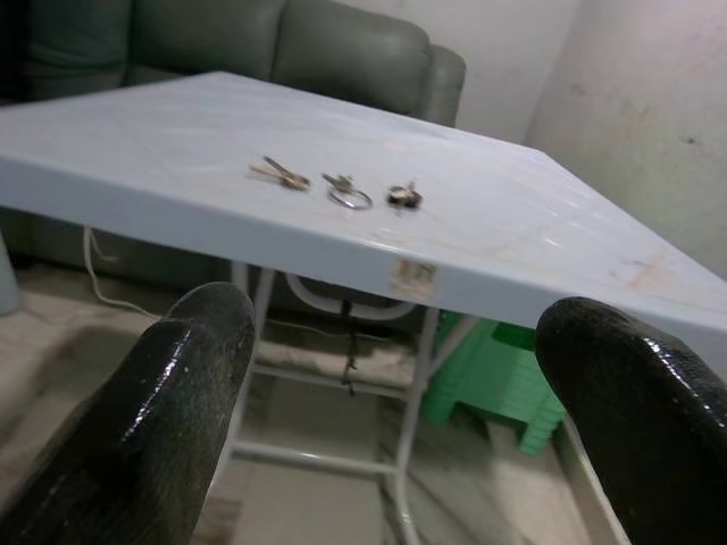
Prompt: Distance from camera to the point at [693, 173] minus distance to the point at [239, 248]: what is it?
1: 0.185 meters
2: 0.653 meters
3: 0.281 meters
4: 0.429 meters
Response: 2: 0.653 meters

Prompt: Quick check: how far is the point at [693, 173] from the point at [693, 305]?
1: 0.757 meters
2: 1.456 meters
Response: 1: 0.757 meters

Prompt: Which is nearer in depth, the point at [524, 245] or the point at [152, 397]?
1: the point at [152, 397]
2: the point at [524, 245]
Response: 1: the point at [152, 397]

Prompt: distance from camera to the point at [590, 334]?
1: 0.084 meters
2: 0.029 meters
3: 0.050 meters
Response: 1: 0.084 meters

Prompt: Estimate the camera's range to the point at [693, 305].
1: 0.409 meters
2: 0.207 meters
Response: 1: 0.409 meters

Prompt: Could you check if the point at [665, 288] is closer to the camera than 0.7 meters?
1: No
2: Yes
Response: 2: Yes

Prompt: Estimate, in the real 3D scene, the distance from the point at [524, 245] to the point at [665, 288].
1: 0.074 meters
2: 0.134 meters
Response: 2: 0.134 meters

